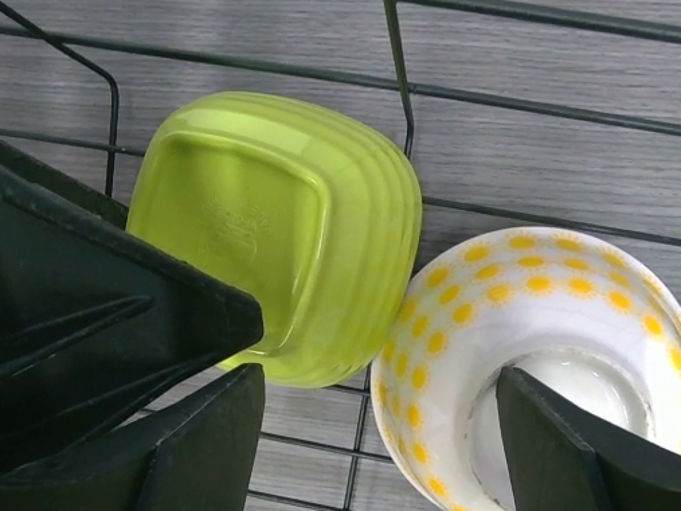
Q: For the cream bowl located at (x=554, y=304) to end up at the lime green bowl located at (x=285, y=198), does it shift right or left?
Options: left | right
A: left
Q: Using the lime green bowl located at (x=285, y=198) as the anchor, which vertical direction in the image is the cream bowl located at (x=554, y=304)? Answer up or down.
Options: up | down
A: down
